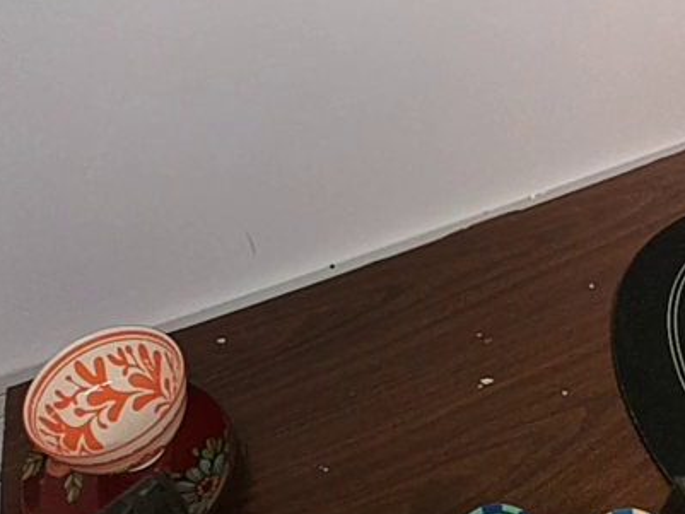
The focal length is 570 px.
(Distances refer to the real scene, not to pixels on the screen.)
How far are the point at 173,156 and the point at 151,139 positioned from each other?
0.077 feet

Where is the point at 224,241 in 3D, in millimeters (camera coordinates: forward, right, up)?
(499, -104, 13)

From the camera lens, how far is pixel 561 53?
52.6 cm

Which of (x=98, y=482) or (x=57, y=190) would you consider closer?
(x=98, y=482)

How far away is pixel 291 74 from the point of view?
17.57 inches

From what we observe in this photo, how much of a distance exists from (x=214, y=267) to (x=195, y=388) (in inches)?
5.70

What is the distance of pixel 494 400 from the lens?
371mm

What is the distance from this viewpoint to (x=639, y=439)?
1.045 feet

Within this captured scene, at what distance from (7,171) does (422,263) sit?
1.183ft

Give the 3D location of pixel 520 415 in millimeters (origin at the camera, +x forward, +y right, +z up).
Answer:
(355, 114, -105)

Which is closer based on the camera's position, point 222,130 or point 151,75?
point 151,75

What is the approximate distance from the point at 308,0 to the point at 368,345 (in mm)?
272

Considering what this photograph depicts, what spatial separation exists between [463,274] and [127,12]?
1.134 ft

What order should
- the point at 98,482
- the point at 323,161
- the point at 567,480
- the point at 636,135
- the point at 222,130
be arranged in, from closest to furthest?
the point at 567,480 < the point at 98,482 < the point at 222,130 < the point at 323,161 < the point at 636,135

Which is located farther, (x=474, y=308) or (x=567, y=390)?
(x=474, y=308)

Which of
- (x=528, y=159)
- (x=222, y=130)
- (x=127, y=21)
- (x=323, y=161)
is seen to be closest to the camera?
(x=127, y=21)

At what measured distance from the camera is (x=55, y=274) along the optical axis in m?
0.455

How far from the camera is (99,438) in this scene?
360mm

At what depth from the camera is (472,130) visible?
53.4cm

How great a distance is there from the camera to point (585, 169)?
615mm

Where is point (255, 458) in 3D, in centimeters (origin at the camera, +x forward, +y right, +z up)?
(36.1, -5.9, -13.2)

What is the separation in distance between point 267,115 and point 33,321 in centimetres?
27.7

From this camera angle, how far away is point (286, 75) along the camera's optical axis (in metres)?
0.446
